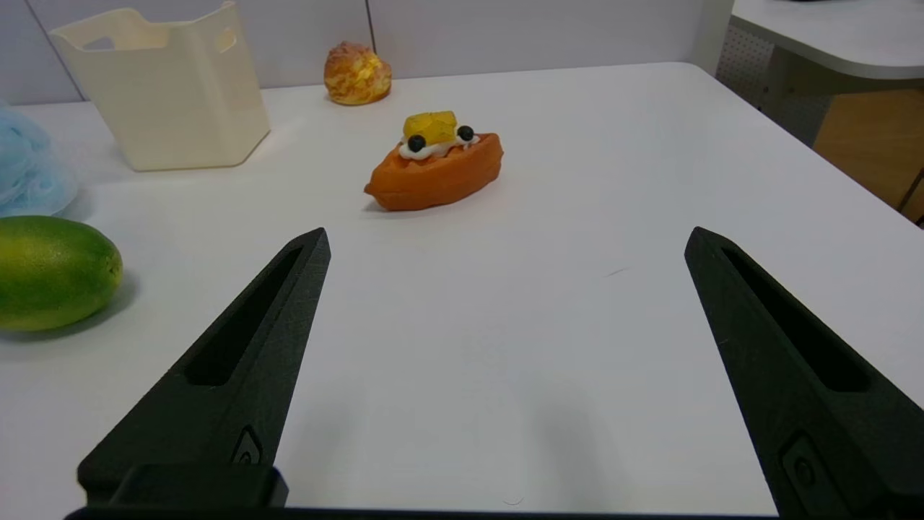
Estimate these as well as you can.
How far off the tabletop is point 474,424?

0 millimetres

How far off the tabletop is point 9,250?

58 millimetres

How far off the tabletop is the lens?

188 millimetres

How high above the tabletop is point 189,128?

39 millimetres

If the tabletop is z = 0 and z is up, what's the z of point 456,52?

25 millimetres

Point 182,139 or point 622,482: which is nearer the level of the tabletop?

point 622,482

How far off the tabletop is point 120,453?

132 millimetres

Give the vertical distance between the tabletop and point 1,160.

55 millimetres

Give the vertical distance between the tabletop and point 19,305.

34 millimetres

